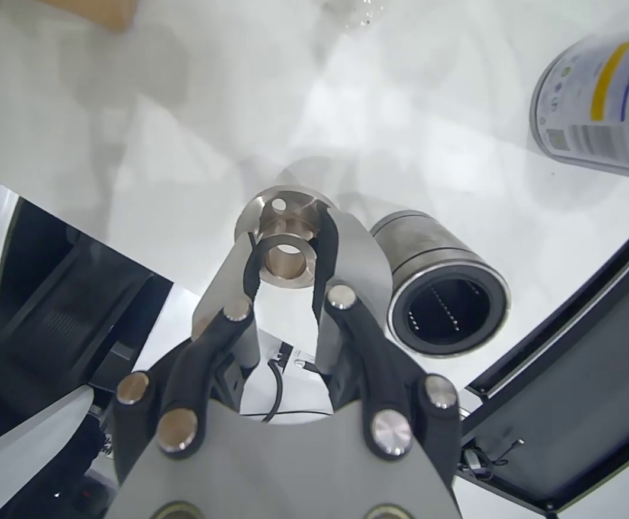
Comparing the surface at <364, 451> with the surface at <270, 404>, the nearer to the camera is the surface at <364, 451>.
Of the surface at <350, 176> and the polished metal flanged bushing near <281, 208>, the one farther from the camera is the surface at <350, 176>.
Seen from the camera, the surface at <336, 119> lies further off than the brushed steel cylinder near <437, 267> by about 44 mm.
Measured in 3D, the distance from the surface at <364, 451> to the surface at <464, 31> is 186 mm.
